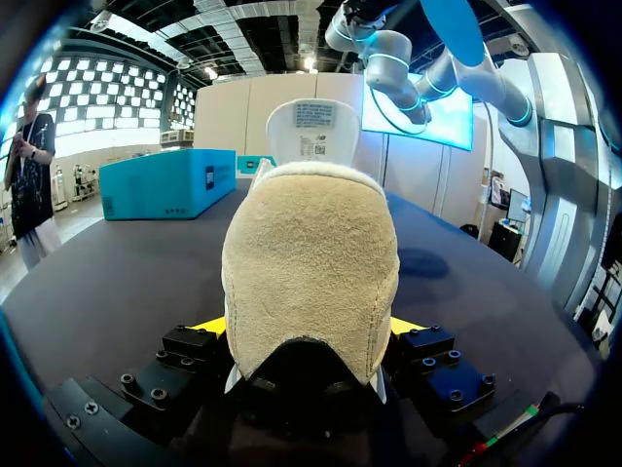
<question>Need depth of the spot at (216, 128) from the camera.</question>
<answer>2.13 meters</answer>
<question>Find the distance between the spot at (185, 103) and the camera.</question>
<answer>4.67 meters</answer>
<question>depth of the spot at (180, 214)</question>
<answer>0.36 meters</answer>
<question>what is distance of the spot at (285, 289) to the camera</question>
<answer>0.06 meters</answer>
<question>The spot at (185, 103) is how far from the spot at (475, 201)?</question>
<answer>7.69 meters</answer>
<question>How much further away from here is the spot at (368, 149) than the spot at (385, 101)?</question>
<answer>0.55 meters</answer>
<question>How much distance separates the camera from the spot at (475, 201)?</question>
<answer>2.20 meters</answer>
